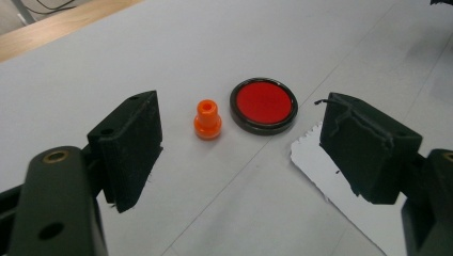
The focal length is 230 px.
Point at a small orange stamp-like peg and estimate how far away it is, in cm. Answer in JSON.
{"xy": [207, 120], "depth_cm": 20.0}
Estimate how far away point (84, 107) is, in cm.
23.7
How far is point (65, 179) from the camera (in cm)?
6.1
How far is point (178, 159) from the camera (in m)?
0.207
